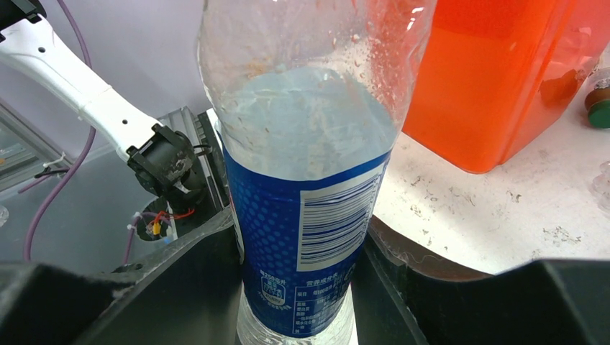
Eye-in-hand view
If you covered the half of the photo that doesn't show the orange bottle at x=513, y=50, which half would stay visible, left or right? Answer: right
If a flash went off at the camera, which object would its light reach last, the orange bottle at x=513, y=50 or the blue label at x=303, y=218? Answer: the orange bottle
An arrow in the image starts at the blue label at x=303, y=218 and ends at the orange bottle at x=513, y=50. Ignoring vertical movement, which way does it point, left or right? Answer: right
